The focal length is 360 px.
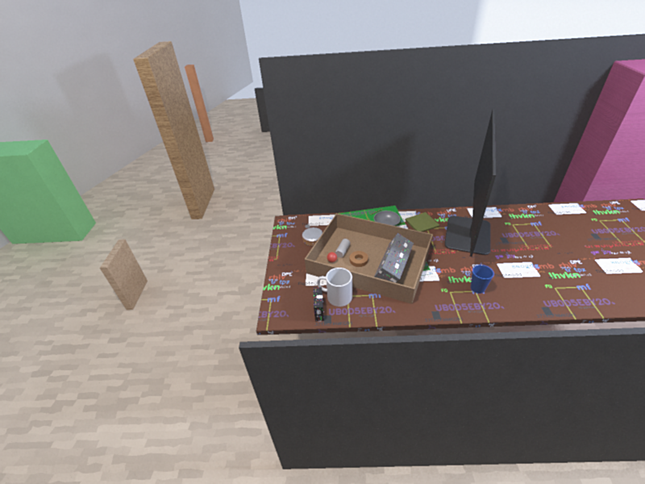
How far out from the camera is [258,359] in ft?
3.384

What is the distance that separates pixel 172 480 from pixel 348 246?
51.70 inches

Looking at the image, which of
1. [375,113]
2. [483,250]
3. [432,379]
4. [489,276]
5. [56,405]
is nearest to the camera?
[432,379]

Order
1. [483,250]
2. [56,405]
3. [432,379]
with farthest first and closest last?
[56,405]
[483,250]
[432,379]

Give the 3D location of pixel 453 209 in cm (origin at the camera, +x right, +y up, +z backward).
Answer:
(58.8, 14.6, -161.0)

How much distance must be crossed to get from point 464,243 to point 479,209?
25.7 centimetres

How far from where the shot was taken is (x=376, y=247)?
1.440 m

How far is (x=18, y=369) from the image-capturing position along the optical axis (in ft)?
6.826

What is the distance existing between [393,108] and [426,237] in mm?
624

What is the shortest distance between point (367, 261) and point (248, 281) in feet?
4.464

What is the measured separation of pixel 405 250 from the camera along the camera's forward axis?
1.319 m

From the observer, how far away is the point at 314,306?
3.727 ft

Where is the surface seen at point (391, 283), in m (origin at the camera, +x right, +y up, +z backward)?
(0.230, -0.138, -1.195)

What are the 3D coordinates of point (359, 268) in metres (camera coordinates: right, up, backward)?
(0.142, -0.099, -1.355)

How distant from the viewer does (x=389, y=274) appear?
1.232 meters

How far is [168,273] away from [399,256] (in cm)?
194.7

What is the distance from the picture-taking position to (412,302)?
121.7 cm

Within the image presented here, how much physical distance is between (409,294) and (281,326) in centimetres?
43.6

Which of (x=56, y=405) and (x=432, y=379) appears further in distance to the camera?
(x=56, y=405)

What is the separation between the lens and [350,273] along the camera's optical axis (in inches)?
47.23

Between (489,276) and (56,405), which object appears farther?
(56,405)

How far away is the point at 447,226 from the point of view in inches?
59.56
